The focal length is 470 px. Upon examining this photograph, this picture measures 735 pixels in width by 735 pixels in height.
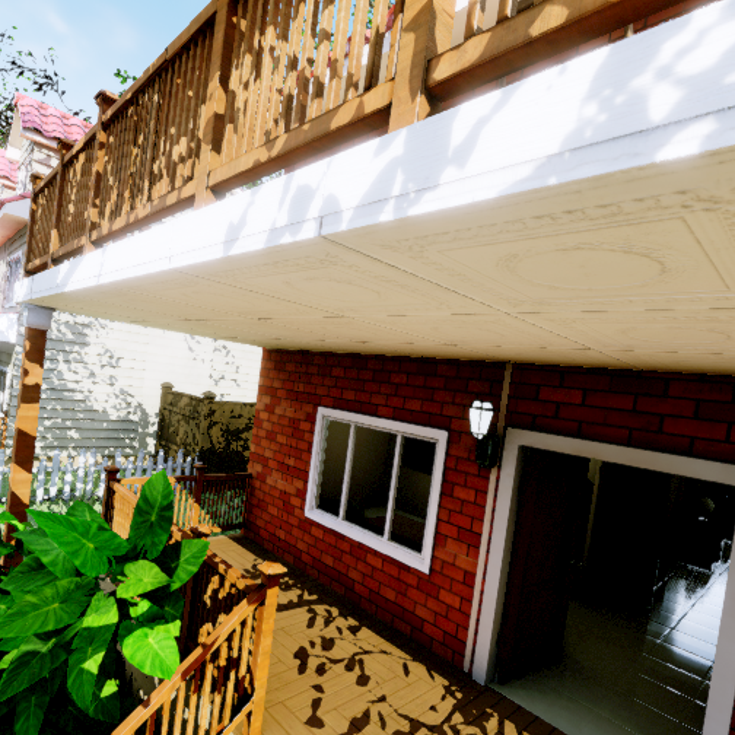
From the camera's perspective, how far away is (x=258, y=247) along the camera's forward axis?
1.48m

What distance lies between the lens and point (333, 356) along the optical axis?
5.83 metres

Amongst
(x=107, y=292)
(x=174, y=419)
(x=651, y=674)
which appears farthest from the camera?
(x=174, y=419)

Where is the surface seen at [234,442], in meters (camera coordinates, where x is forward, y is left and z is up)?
(12.24, 3.53, -2.02)

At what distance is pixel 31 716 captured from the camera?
8.31ft

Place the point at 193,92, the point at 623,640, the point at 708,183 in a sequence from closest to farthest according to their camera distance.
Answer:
the point at 708,183 < the point at 193,92 < the point at 623,640

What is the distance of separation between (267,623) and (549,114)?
3.16 metres

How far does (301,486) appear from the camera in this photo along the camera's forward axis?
5.97 metres

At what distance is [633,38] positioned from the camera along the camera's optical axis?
745mm

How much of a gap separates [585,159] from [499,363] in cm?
352

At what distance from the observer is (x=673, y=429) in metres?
3.16

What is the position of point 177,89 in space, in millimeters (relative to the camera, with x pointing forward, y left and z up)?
(2368, 915, 1324)

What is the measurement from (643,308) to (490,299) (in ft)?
1.64

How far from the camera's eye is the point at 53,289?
11.6 feet

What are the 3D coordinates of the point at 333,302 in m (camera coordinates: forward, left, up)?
(2.26, 0.16, 0.30)

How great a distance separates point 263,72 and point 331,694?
3.99 meters

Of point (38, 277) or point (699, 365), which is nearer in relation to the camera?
point (699, 365)

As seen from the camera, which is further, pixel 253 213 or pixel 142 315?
pixel 142 315

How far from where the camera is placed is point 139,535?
2.66 meters

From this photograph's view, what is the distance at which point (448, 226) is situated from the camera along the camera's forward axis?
1071mm

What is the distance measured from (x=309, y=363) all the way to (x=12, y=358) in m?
9.78

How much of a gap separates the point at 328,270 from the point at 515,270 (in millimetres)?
627

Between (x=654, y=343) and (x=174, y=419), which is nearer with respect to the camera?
(x=654, y=343)
